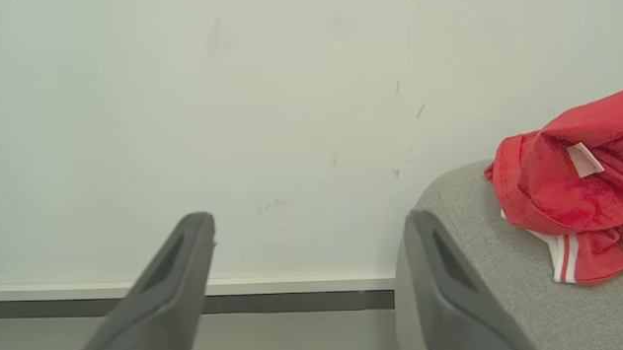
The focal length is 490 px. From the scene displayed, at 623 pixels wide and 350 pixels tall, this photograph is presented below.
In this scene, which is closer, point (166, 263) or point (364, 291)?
point (166, 263)

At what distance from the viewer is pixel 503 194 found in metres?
0.396

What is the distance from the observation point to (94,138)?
70.4 centimetres

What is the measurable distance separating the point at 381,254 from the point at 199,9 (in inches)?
17.26

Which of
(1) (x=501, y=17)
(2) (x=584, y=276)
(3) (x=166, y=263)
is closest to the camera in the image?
(3) (x=166, y=263)

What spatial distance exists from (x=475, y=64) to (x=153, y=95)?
17.10 inches

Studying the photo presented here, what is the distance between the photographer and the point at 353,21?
24.62 inches

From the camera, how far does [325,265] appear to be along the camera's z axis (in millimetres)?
769

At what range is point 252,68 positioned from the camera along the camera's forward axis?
2.148 ft

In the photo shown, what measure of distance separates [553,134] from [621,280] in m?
0.112

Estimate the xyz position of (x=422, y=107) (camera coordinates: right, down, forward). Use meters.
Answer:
(0.152, -0.092, 0.664)

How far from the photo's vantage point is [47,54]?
2.171 feet

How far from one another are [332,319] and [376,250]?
143 millimetres

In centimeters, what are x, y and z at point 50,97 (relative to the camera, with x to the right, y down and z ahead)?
(-36.1, -10.8, 68.4)

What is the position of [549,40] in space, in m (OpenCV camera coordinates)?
(0.306, -0.173, 0.620)

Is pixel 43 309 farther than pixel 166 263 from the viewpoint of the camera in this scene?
Yes

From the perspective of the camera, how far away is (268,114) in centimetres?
67.8

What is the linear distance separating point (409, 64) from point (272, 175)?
245 mm

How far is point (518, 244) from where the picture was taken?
15.12 inches

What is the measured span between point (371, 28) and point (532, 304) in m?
0.417

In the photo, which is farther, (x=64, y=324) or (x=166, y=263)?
(x=64, y=324)

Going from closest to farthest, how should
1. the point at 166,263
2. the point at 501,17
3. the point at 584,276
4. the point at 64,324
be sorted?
the point at 166,263
the point at 584,276
the point at 501,17
the point at 64,324

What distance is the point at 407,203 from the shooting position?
0.718 m
